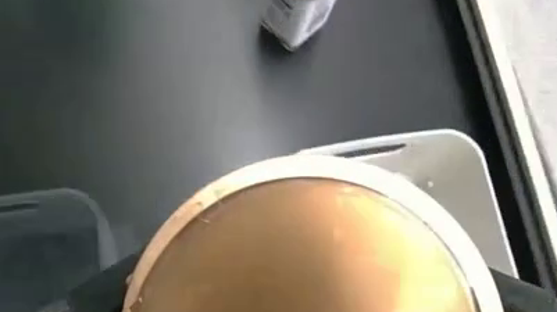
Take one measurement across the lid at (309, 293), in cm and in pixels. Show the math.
Actual size ≈ 5.6 cm
Endpoints: (128, 293), (496, 293)
Size in pixels = 496 - 128 = 368 px
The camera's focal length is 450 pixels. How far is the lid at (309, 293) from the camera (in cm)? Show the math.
Distance = focal length · actual size / size in pixels = 450 · 5.6 / 368 = 6.8 cm
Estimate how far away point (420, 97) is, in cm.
38.9
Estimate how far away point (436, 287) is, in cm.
6.5
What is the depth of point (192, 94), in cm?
36.8
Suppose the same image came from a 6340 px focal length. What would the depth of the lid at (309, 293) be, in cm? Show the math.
Distance = focal length · actual size / size in pixels = 6340 · 5.6 / 368 = 96.5 cm
